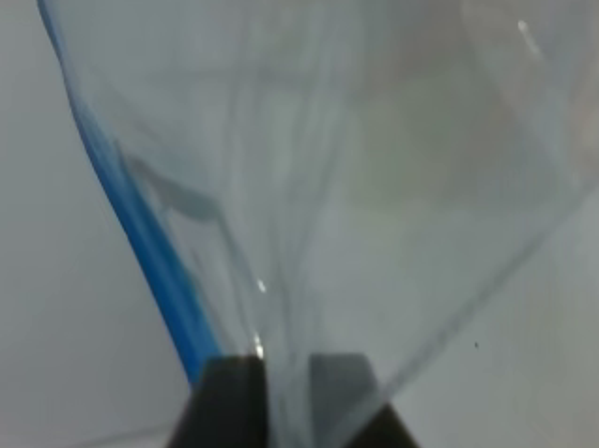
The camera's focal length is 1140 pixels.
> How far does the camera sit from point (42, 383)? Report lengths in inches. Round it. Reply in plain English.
I'd say 32 inches.
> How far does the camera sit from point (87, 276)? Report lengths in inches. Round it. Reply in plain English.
I'd say 31 inches.
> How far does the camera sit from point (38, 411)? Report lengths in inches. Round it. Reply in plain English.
I'd say 33 inches.
